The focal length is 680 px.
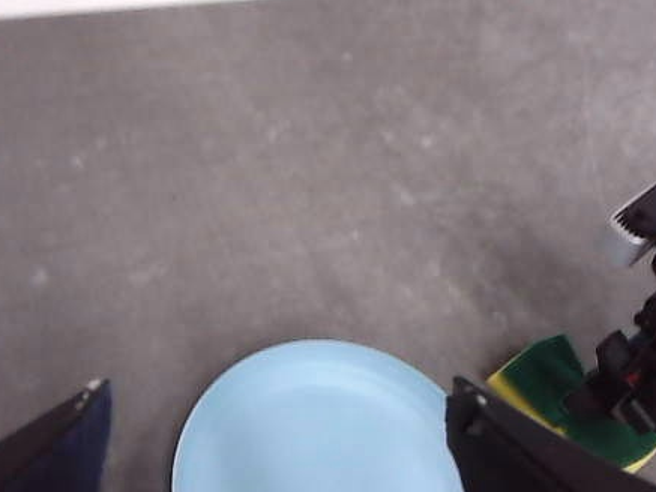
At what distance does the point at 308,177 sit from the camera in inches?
24.70

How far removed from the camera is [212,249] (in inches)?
21.46

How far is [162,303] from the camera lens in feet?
1.64

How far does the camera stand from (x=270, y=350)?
1.520 feet

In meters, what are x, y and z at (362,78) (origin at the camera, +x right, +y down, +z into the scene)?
(0.037, -0.182, 0.751)

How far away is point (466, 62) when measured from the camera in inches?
32.22

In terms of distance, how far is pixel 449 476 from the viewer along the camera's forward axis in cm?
44.9

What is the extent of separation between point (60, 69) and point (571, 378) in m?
0.53

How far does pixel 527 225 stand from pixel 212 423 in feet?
1.18

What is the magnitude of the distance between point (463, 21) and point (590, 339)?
1.574 feet

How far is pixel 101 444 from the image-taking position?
0.396 feet

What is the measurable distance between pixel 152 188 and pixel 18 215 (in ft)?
0.36

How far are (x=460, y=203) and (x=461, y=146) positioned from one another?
8.6cm

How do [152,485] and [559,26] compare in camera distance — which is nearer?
[152,485]

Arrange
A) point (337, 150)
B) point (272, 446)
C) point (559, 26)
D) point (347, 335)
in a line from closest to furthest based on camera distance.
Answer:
1. point (272, 446)
2. point (347, 335)
3. point (337, 150)
4. point (559, 26)

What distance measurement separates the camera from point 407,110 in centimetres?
72.8

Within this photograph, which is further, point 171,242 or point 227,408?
point 171,242

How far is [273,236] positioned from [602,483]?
48.7cm

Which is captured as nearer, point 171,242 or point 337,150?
point 171,242

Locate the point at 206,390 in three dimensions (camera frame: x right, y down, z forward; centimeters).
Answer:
(-8.3, 10.0, 46.1)

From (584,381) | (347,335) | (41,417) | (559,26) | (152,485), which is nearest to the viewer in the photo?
(41,417)

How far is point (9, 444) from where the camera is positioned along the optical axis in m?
0.10

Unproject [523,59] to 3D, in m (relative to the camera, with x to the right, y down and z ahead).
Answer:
(0.233, -0.224, 0.847)
